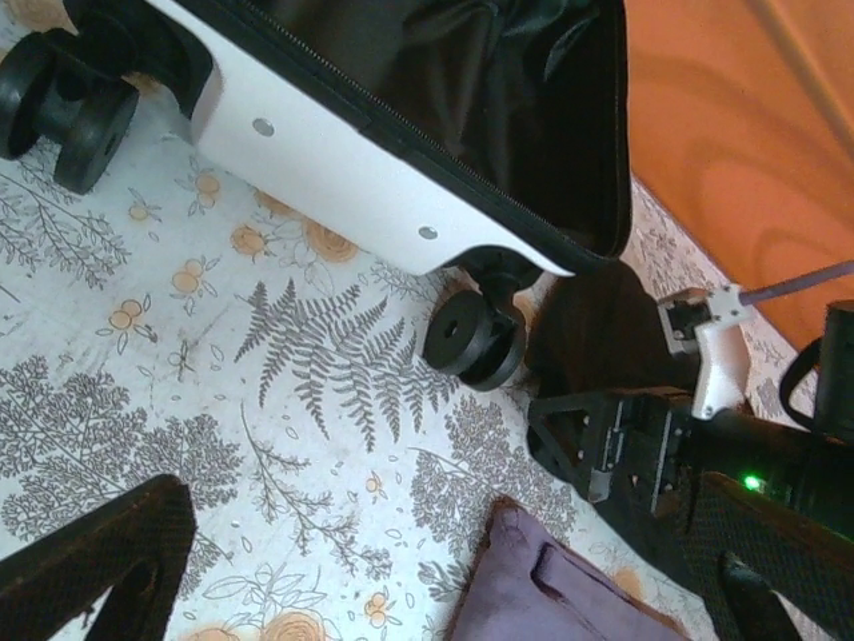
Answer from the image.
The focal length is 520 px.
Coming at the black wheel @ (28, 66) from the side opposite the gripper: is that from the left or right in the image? Left
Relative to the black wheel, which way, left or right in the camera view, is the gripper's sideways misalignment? Right
